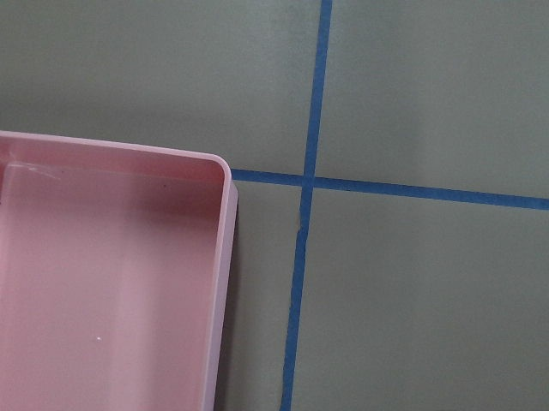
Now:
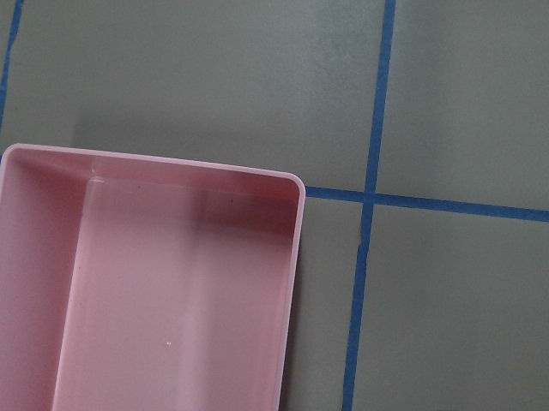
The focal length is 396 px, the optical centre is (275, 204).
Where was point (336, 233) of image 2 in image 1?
[275, 218]
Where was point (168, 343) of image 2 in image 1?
[98, 339]
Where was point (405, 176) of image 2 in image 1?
[344, 159]
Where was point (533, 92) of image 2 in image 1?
[471, 72]
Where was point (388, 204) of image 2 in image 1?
[327, 187]
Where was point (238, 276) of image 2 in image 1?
[172, 265]
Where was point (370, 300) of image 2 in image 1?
[309, 287]
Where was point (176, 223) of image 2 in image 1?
[104, 210]
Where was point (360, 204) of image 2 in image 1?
[299, 188]
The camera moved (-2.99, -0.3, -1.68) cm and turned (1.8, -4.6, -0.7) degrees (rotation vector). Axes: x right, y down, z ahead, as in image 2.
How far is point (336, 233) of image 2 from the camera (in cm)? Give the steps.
In image 1: (275, 218)
Lens distortion: small
Without the rotation = (275, 218) rotated by (-1.8, 4.6, 0.7) degrees = (307, 231)
Disparity in x = 307 - 336 = -29 px
Pixels from centre = 307 - 275 = 32 px
Depth = (focal length * move right - pixels from centre * move ahead) / disparity = (396 * (-2.99) - 32 * (-1.68)) / (-29) = (-1184.04 - (-53.76)) / (-29) = -1130.28 / (-29) = 39.0 cm
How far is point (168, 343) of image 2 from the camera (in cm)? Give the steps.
In image 1: (98, 339)
Lens distortion: small
Without the rotation = (98, 339) rotated by (-1.8, 4.6, 0.7) degrees = (132, 347)
Disparity in x = 132 - 168 = -36 px
Pixels from centre = 132 - 275 = -143 px
Depth = (focal length * move right - pixels from centre * move ahead) / disparity = (396 * (-2.99) - (-143) * (-1.68)) / (-36) = (-1184.04 - 240.24) / (-36) = -1424.28 / (-36) = 39.6 cm
